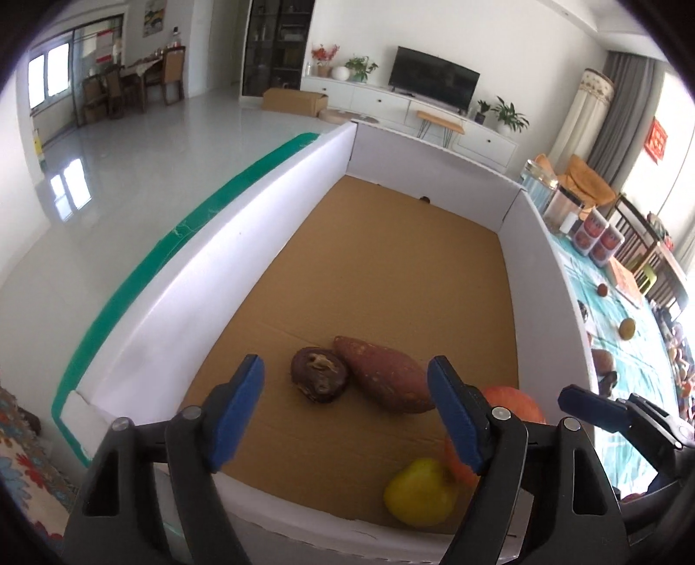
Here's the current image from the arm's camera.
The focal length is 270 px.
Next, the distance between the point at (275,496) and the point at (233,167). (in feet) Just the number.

5.9

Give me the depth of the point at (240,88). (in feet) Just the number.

7.9

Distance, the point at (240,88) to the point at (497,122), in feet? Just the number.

9.7

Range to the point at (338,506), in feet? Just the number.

0.5

